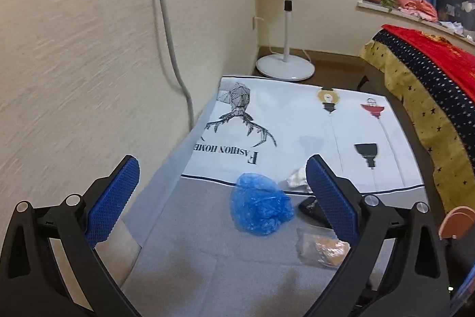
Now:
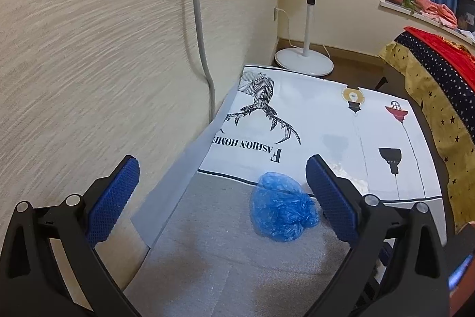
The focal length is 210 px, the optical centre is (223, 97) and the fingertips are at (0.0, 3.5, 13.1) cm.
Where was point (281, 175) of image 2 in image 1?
[258, 175]
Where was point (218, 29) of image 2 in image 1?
[195, 44]
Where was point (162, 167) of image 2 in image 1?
[148, 173]
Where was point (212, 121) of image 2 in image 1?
[191, 130]
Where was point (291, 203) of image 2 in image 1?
[267, 200]
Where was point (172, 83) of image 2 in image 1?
[151, 98]
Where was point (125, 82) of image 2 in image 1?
[110, 99]
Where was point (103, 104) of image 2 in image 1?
[94, 118]
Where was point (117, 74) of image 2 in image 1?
[104, 93]
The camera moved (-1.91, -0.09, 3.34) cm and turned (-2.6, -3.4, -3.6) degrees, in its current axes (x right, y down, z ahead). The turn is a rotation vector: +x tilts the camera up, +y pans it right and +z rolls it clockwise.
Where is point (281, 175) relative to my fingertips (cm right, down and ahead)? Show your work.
Match in image 1: (258, 175)
Lens distortion: too large to triangulate
Depth by eye ≈ 30.0 cm
Right of the camera ≈ 9.0 cm
Down from the camera ≈ 12.0 cm
From the fingertips = (right, down, depth) − fingertips = (9.0, 12.0, 30.0) − (0.0, 3.5, 13.1) = (9.0, 8.5, 16.9) cm
If I closed now, would that point be between the fingertips? no
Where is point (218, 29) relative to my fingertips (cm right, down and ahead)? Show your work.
Match in image 1: (195, 44)
Lens distortion: small
Corrected for the turn = (195, 44) rotated by (2.6, 3.4, 3.6) degrees = (211, 33)
Disparity in x = 211 − 218 = -7 px, too small to triangulate
Depth by eye ≈ 33.7 cm
Right of the camera ≈ -0.9 cm
Down from the camera ≈ -11.3 cm
From the fingertips = (right, down, depth) − fingertips = (-0.9, -11.3, 33.7) − (0.0, 3.5, 13.1) = (-0.9, -14.8, 20.6) cm
If I closed now, would that point be between the fingertips? no
